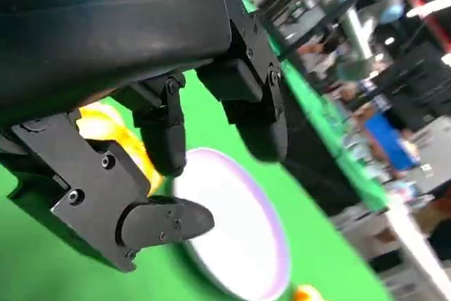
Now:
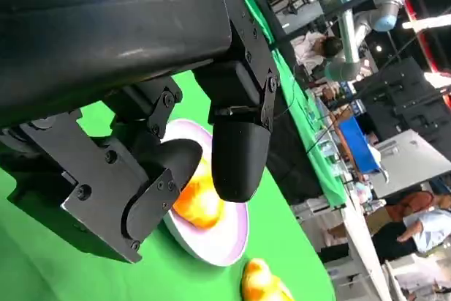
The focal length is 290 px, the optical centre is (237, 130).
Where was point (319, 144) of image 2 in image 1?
[347, 148]
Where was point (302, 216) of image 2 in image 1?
[344, 226]
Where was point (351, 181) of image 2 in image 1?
[389, 180]
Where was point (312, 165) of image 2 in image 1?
[344, 171]
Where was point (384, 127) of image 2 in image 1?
[413, 119]
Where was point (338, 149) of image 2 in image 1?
[369, 150]
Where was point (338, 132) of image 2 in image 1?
[365, 133]
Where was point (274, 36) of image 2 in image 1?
[281, 48]
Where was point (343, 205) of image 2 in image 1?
[387, 207]
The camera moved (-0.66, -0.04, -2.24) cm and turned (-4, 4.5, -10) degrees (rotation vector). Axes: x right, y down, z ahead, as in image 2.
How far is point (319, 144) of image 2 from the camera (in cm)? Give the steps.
Same point in image 1: (347, 148)
Lens distortion: small
Corrected for the turn = (347, 148) rotated by (4, -4.5, 10) degrees = (318, 144)
Disparity in x = 318 - 319 = -1 px, too small to triangulate
Estimated depth ≈ 112.4 cm
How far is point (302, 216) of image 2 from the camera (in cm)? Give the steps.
Same point in image 1: (344, 226)
Lens distortion: small
Corrected for the turn = (344, 226) rotated by (4, -4.5, 10) degrees = (301, 216)
Disparity in x = 301 - 302 = -1 px, too small to triangulate
Estimated depth ≈ 114.1 cm
